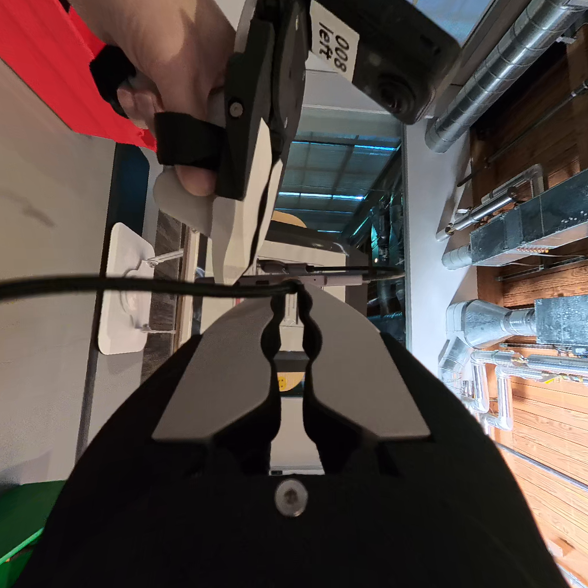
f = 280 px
**Am I right that the spot at pixel 446,426 is closer to the camera than the red bin at 35,42, or not? Answer yes or no.**
Yes.

**At what distance from the camera does the spot at pixel 21,169 appear? (in cm) Reply in plain English.**
30.5 cm, roughly.

**Could you estimate how far the spot at pixel 131,152 is from the camera? (in cm) Reply in plain English.**
52.6 cm from the camera.

**What's the range from the camera to the spot at pixel 228,12? (in cm) Reply in plain English.**
I'd estimate 258.3 cm.

